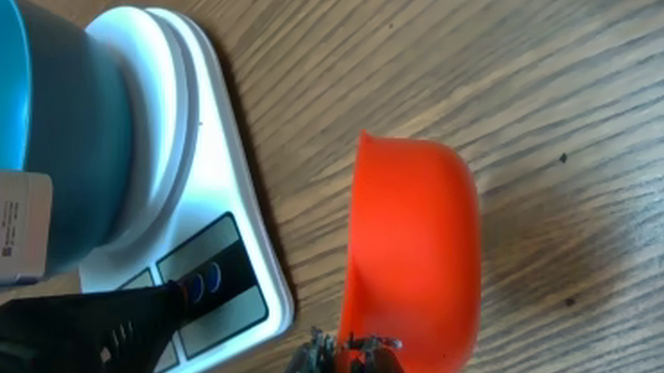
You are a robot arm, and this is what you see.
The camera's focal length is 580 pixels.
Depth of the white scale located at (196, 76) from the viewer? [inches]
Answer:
12.4in from the camera.
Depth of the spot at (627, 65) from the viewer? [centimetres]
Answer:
Its depth is about 19.6cm.
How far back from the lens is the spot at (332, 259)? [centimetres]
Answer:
It's 27.3cm away.
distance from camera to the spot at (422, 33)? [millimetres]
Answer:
About 252mm.
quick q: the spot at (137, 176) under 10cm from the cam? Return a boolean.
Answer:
False
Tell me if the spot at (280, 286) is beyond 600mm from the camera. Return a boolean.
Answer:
False
